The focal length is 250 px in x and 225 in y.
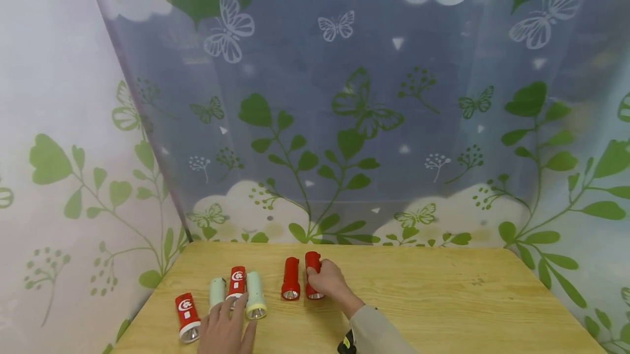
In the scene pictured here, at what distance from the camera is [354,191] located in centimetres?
66.0

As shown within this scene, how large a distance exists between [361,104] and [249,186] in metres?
0.383

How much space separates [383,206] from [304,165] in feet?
0.825

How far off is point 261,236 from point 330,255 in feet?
0.725

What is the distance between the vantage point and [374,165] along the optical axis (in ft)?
2.020

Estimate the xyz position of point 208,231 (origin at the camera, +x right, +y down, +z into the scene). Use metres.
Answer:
(-0.332, 0.189, 0.771)

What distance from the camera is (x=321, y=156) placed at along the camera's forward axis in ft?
2.013

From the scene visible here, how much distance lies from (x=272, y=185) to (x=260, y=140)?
145 mm

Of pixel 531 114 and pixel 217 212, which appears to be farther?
pixel 217 212

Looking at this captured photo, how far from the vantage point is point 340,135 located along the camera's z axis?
57.9 cm

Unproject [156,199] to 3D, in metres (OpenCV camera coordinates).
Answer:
(-0.402, 0.063, 0.628)

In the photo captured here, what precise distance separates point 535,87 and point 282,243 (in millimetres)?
767

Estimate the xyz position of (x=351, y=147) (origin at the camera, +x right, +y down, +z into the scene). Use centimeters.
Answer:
(8.9, -8.0, 59.7)

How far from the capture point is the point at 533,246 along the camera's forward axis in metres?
0.654

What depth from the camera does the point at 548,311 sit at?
0.576 metres

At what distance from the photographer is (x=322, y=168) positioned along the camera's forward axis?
62.8cm

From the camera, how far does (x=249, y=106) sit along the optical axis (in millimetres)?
566

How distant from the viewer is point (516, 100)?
54.1 cm

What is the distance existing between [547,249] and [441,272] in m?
0.258

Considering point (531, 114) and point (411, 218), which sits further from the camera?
point (411, 218)

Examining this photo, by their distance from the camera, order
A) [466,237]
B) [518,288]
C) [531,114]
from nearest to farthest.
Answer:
[531,114]
[518,288]
[466,237]

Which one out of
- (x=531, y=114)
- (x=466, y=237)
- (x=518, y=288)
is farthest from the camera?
(x=466, y=237)
